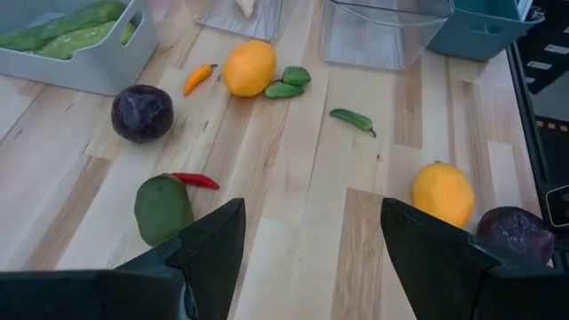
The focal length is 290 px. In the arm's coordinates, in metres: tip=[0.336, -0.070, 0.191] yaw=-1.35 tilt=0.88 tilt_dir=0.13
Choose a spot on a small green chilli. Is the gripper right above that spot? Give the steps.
Small green chilli: at (344, 115)
Going straight down, the gripper lands at: (275, 282)
Error right in the image ≈ 0.082 m
Error up in the image ≈ 0.199 m
Image right, in the arm's axes = (cos(yaw), sin(yaw)) = (cos(-1.35), sin(-1.35)) = (0.219, -0.976)
Image up, in the arm's axes = (-sin(yaw), cos(yaw)) = (0.976, 0.219)
Move = error right × image right + error up × image up = 0.082 × (0.219, -0.976) + 0.199 × (0.976, 0.219) = (0.212, -0.036) m
Goal = tip + move = (0.336, -0.070) + (0.212, -0.036) = (0.548, -0.106) m
Distance to move = √(0.212² + (-0.036)²) = 0.215 m
Lined up (within 0.02 m)? 0.215 ≥ 0.02, so no
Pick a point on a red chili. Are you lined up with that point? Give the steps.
Red chili: at (194, 179)
Going straight down, the gripper lands at: (275, 282)
Error right in the image ≈ -0.092 m
Error up in the image ≈ 0.103 m
Image right, in the arm's axes = (cos(yaw), sin(yaw)) = (cos(-1.35), sin(-1.35)) = (0.219, -0.976)
Image up, in the arm's axes = (-sin(yaw), cos(yaw)) = (0.976, 0.219)
Move = error right × image right + error up × image up = -0.092 × (0.219, -0.976) + 0.103 × (0.976, 0.219) = (0.080, 0.112) m
Goal = tip + move = (0.336, -0.070) + (0.080, 0.112) = (0.416, 0.042) m
Distance to move = √(0.080² + 0.112²) = 0.138 m
Lined up (within 0.02 m)? 0.138 ≥ 0.02, so no
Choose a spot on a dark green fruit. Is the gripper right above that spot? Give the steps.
Dark green fruit: at (163, 207)
Going straight down, the gripper lands at: (275, 282)
Error right in the image ≈ -0.107 m
Error up in the image ≈ 0.057 m
Image right, in the arm's axes = (cos(yaw), sin(yaw)) = (cos(-1.35), sin(-1.35)) = (0.219, -0.976)
Image up, in the arm's axes = (-sin(yaw), cos(yaw)) = (0.976, 0.219)
Move = error right × image right + error up × image up = -0.107 × (0.219, -0.976) + 0.057 × (0.976, 0.219) = (0.032, 0.117) m
Goal = tip + move = (0.336, -0.070) + (0.032, 0.117) = (0.368, 0.047) m
Distance to move = √(0.032² + 0.117²) = 0.121 m
Lined up (within 0.02 m)? 0.121 ≥ 0.02, so no
